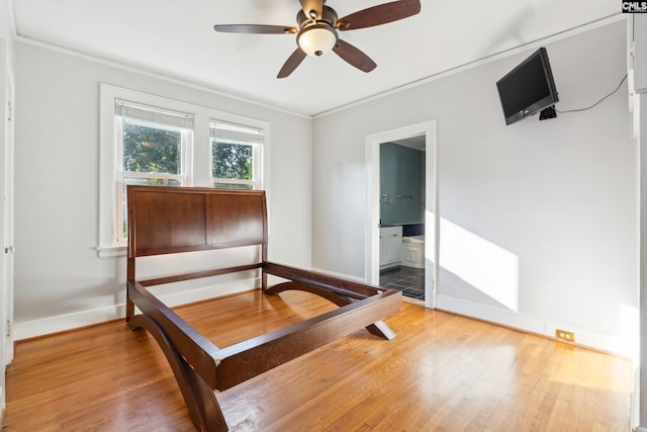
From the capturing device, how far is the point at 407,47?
271 cm

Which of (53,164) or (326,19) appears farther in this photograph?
(53,164)

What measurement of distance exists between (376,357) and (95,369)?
2024 millimetres

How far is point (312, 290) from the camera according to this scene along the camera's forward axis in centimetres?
326

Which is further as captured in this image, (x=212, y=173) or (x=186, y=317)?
(x=212, y=173)

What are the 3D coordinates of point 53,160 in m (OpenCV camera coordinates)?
(-2.45, -0.50, 2.68)

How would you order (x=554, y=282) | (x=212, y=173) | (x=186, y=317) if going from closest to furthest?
(x=554, y=282) < (x=186, y=317) < (x=212, y=173)

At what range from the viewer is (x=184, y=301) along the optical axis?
11.3ft

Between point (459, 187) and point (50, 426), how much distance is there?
140 inches

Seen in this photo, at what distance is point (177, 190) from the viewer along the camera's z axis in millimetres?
3166

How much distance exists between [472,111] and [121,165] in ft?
12.0

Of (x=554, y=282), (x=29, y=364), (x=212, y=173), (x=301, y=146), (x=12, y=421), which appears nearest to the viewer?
(x=12, y=421)

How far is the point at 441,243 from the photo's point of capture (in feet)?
10.7

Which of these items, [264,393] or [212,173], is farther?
[212,173]

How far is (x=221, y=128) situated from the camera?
148 inches

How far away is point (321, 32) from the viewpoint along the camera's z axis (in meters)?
1.94

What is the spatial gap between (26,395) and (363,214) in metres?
3.48

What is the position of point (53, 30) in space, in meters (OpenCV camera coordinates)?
(-2.24, -1.53, 2.46)

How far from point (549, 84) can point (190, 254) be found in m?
3.81

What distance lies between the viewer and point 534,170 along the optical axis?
2.65 m

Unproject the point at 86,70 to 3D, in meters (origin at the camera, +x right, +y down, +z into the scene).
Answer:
(-2.28, -1.40, 2.85)

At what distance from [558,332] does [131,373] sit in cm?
336

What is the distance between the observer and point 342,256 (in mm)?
4406
